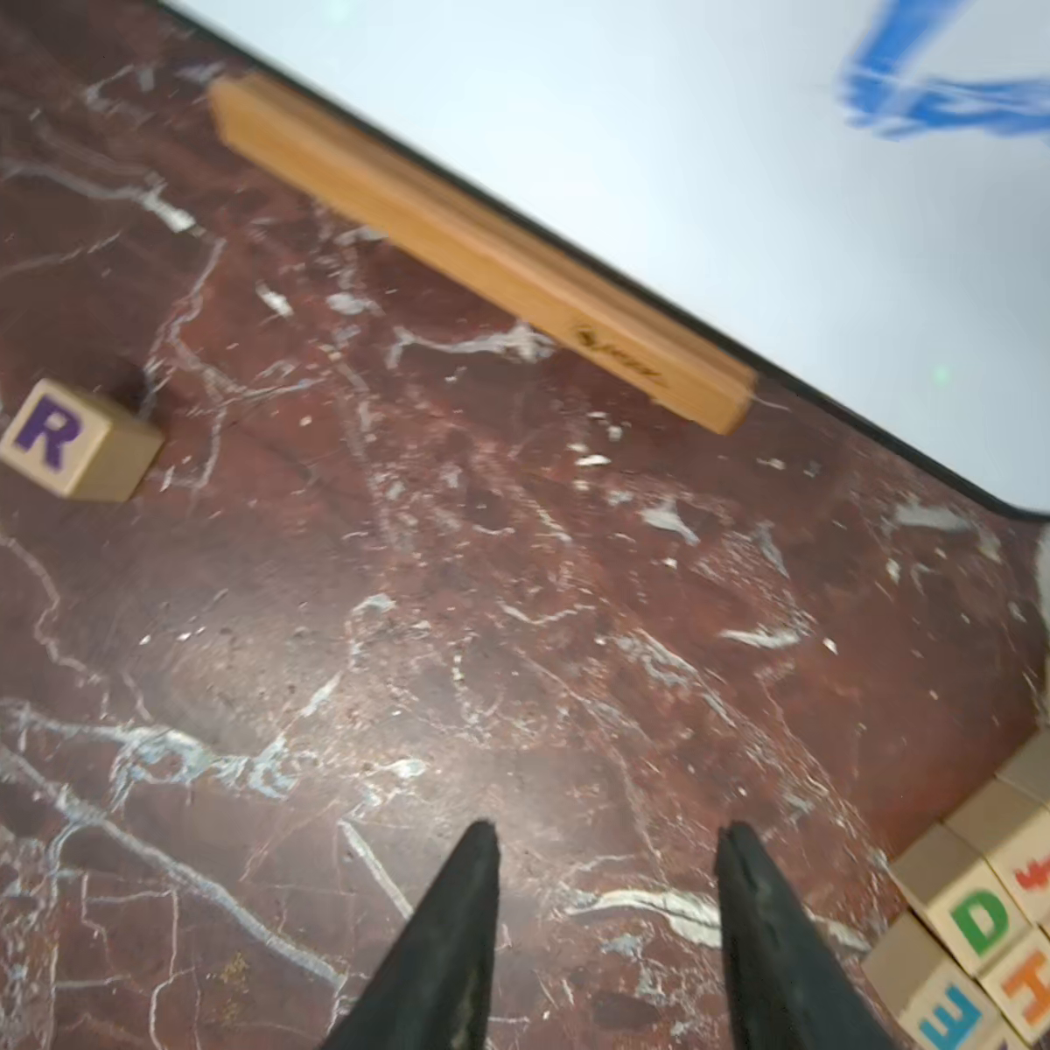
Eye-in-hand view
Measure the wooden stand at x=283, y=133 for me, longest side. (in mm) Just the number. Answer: 192
